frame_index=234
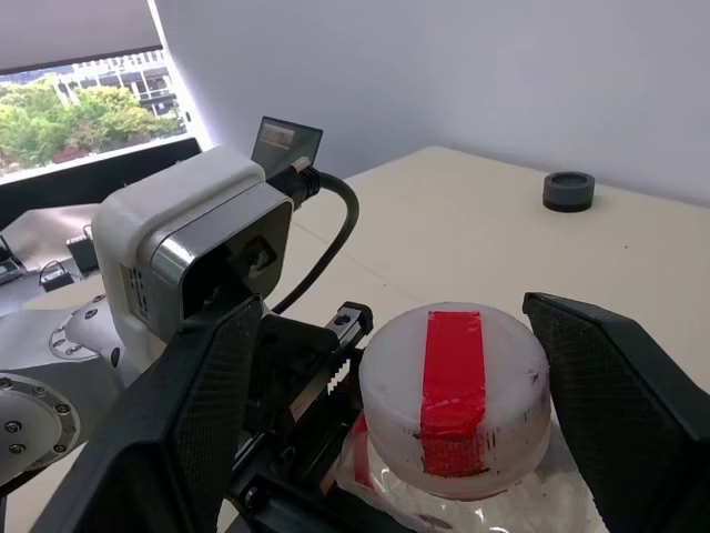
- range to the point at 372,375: 8.4 cm
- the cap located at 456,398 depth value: 7.5 cm
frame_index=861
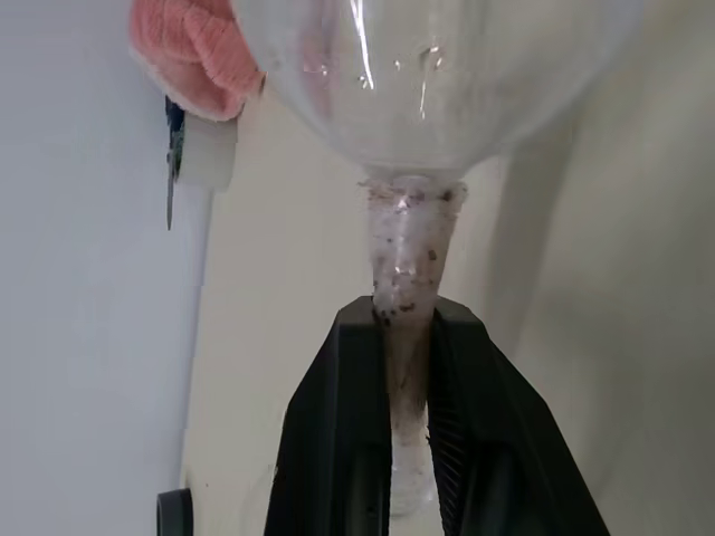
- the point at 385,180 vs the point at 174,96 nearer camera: the point at 385,180
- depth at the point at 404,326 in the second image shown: 7.8 cm
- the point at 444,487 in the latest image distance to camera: 7.2 cm
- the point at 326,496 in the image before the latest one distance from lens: 12.5 cm
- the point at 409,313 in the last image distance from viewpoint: 7.7 cm
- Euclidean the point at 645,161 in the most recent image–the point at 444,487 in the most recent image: 7.1 cm
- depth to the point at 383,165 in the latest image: 7.7 cm
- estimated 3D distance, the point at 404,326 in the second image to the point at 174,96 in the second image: 34.5 cm
